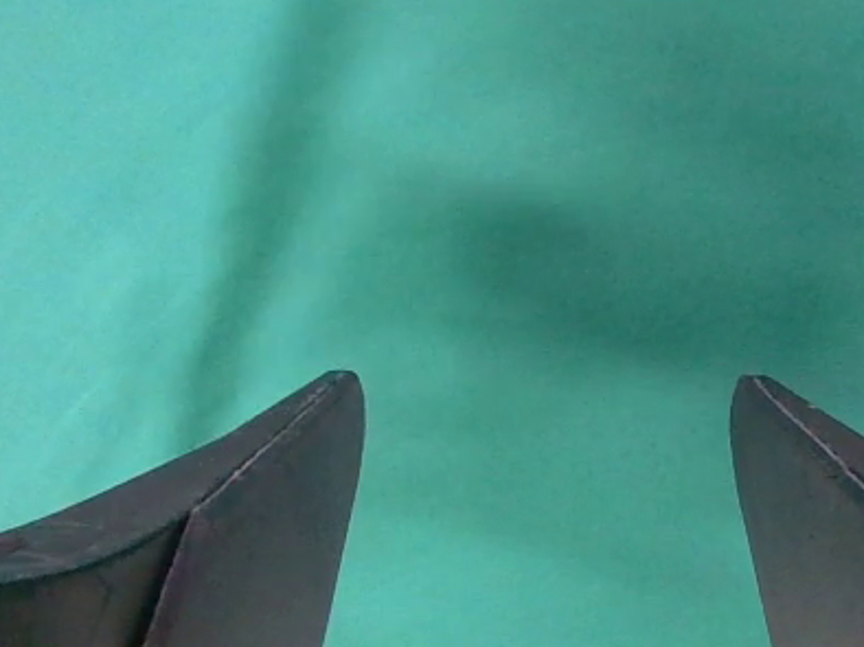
Determine the axial distance between the fingertips and the cloth at [549, 88]. Measure in cm.
6.1cm
How far must I translate sideways so my jaws align with the cloth at [549, 88] in cm?
right 0.3cm
